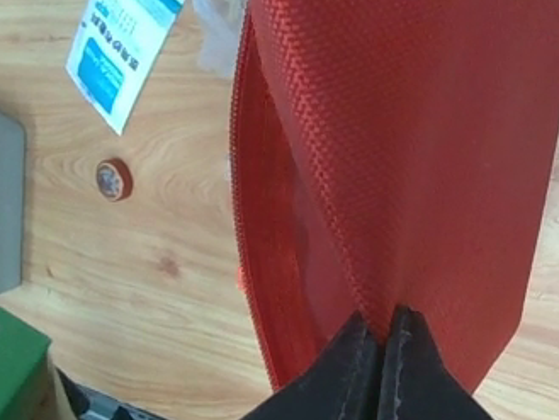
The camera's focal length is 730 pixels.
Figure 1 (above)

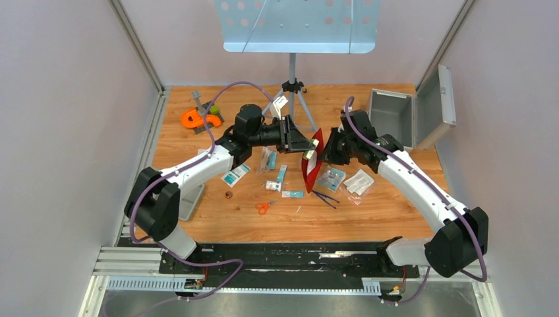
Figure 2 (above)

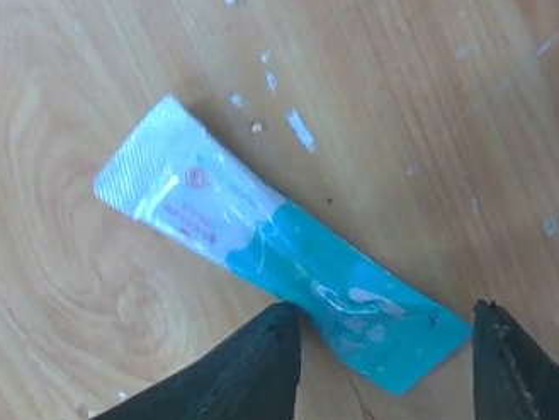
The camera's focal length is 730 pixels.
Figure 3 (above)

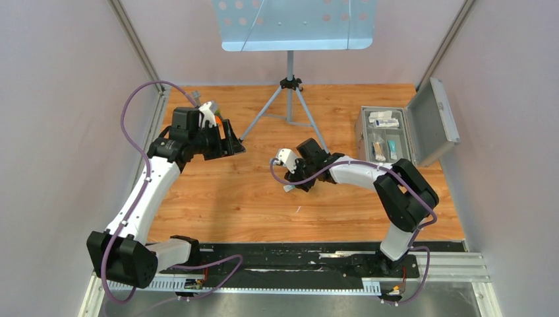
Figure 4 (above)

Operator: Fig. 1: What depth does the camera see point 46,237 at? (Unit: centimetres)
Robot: ~54.8 cm.
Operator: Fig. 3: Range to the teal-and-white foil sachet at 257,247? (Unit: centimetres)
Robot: ~14.7 cm.
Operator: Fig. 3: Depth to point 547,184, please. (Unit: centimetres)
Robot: ~14.1 cm.
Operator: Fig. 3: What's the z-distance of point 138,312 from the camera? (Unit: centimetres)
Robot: ~15.6 cm.
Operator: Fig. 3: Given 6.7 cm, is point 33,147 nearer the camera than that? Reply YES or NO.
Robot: NO.
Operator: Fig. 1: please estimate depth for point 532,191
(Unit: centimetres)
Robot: ~18.8 cm.
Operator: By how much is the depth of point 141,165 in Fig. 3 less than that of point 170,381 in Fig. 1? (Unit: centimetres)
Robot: 35.5 cm.
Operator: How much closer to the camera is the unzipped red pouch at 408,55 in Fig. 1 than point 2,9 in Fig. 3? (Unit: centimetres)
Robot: 2.5 cm.
